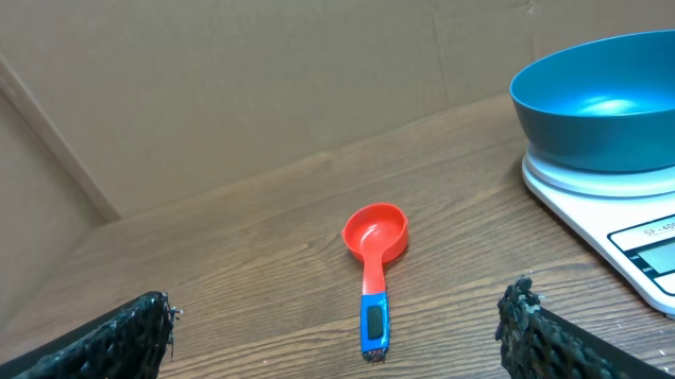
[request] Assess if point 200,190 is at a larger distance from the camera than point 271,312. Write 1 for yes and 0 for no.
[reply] 1
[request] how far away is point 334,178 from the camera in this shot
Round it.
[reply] 0.52 m
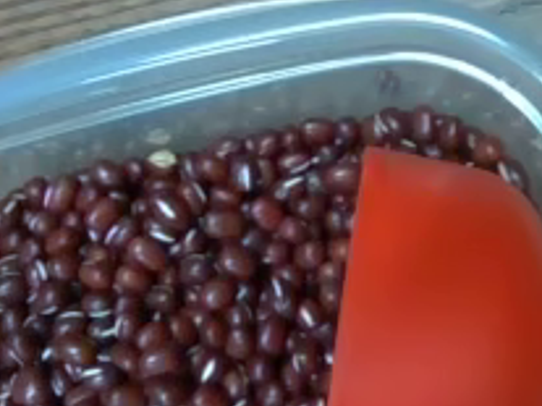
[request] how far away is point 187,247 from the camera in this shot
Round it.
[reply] 0.18 m
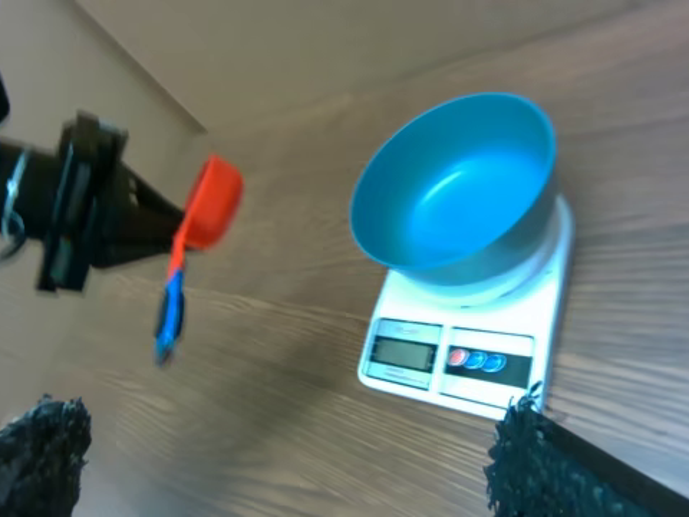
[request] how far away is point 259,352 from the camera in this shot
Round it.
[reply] 0.54 m
